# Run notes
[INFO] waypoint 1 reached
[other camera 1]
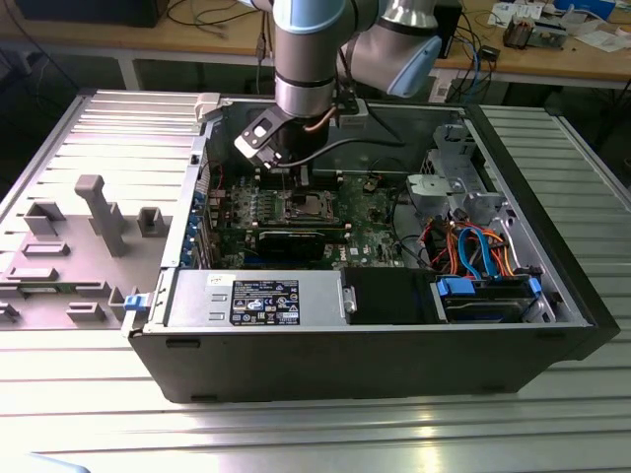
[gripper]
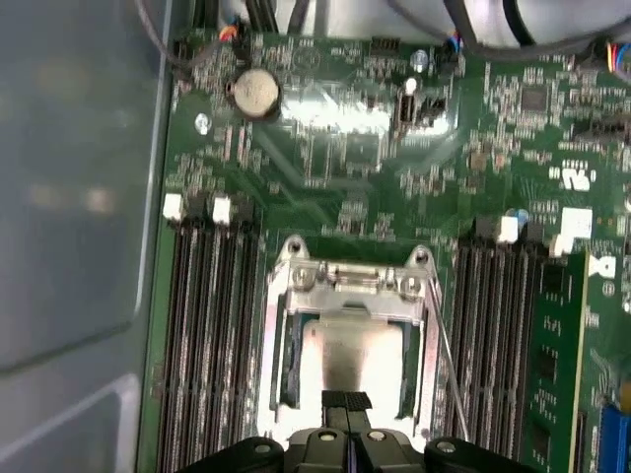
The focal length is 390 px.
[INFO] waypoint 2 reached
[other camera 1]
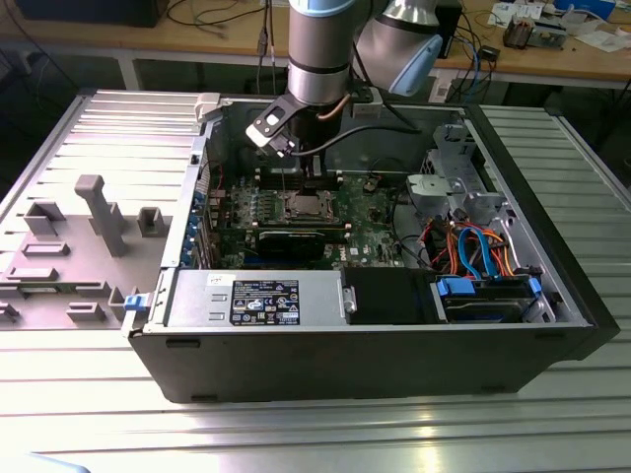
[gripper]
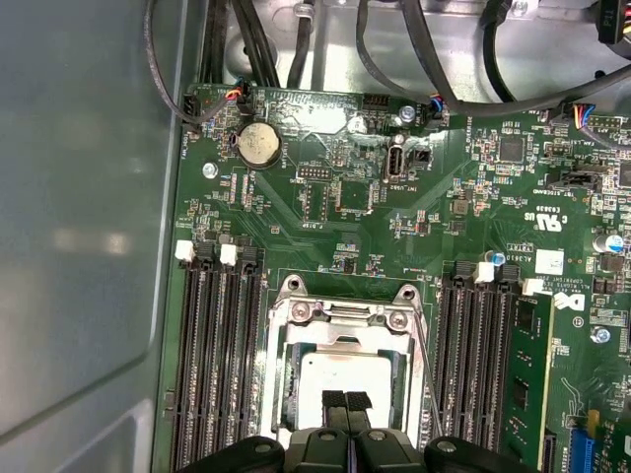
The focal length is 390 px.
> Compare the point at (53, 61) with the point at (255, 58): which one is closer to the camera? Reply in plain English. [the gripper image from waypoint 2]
Checking the point at (53, 61) against the point at (255, 58), the one with less depth is the point at (53, 61).
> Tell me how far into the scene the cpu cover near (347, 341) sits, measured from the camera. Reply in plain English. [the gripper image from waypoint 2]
In camera coordinates, the cpu cover near (347, 341) has a depth of 18.3cm.
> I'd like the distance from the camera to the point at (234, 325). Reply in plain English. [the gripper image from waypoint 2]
The point at (234, 325) lies at roughly 18.9cm from the camera.
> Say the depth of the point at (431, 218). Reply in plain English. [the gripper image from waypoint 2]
By my estimate, the point at (431, 218) is 18.9cm from the camera.
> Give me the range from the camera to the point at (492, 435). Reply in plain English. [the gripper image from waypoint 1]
Measured from the camera, the point at (492, 435) is 16.6cm away.
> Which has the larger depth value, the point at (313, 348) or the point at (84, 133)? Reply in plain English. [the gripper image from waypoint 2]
Ranking the point at (313, 348) and the point at (84, 133) by depth, the farther comes out as the point at (313, 348).
